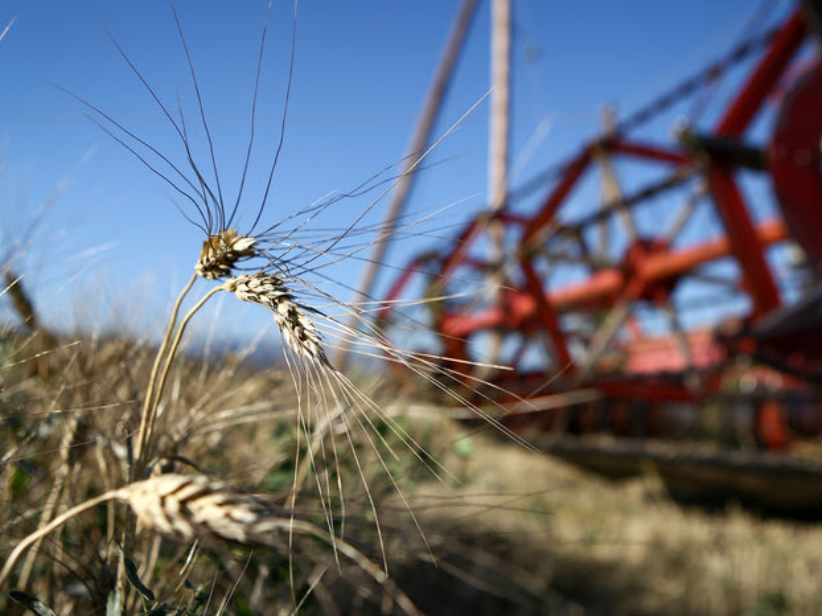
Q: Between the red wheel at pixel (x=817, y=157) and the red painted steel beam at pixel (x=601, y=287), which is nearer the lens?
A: The red wheel.
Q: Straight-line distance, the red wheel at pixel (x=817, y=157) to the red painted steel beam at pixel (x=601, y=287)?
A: ~46.6 in.
